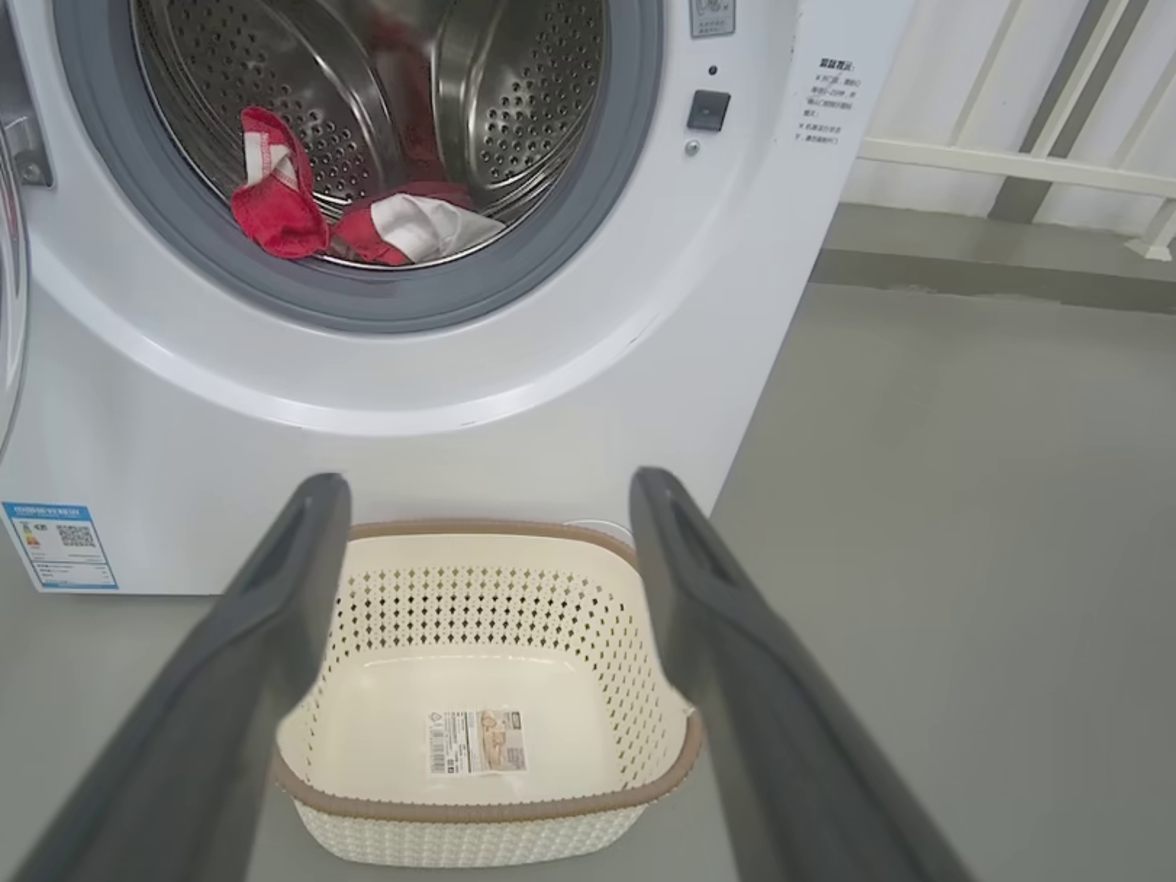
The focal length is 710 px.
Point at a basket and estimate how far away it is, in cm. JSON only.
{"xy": [490, 734], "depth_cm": 56.9}
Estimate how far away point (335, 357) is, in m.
0.50
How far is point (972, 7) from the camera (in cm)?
120.3
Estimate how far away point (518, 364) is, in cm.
51.0
